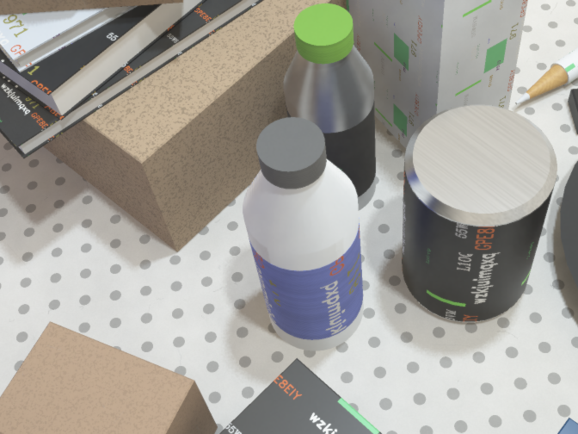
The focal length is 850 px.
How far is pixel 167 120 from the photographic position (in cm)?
46.6

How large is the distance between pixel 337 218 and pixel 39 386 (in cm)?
16.6

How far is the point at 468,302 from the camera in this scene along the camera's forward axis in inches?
18.05

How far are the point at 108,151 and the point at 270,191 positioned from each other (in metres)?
0.137

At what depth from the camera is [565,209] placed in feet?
1.610

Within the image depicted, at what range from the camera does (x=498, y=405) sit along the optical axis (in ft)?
1.491

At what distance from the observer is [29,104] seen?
46.7 cm

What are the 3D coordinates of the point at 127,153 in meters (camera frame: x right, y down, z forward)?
(-0.086, -0.034, 0.457)

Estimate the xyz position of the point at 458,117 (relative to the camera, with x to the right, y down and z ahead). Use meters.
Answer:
(0.085, -0.050, 0.425)

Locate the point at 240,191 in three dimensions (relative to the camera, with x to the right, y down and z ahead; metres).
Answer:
(-0.031, -0.016, 0.546)

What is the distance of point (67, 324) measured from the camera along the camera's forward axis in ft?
1.668

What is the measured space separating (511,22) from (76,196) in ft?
0.964

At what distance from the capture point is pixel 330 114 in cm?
45.0

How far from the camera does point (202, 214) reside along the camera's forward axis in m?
0.526

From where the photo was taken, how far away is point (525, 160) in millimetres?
407

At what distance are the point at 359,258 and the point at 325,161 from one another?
0.270 feet

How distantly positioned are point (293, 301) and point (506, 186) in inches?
4.77
